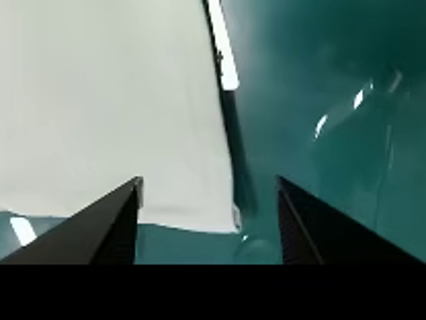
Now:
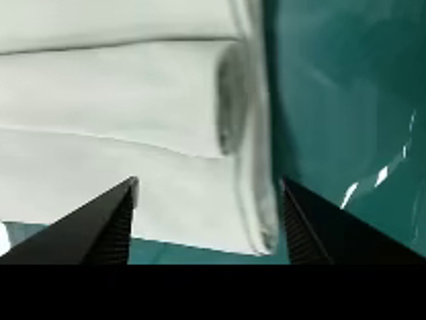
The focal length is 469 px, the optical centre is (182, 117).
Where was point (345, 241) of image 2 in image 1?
on the gripper
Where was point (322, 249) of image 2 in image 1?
on the gripper
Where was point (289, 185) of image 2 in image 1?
on the gripper
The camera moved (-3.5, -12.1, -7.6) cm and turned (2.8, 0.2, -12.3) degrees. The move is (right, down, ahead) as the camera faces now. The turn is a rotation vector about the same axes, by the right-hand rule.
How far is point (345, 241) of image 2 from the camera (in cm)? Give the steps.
Same point in image 1: it moves with the camera, so can't triangulate
Depth ≈ 13.6 cm
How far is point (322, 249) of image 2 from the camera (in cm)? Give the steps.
Same point in image 1: it moves with the camera, so can't triangulate
Depth ≈ 14.2 cm
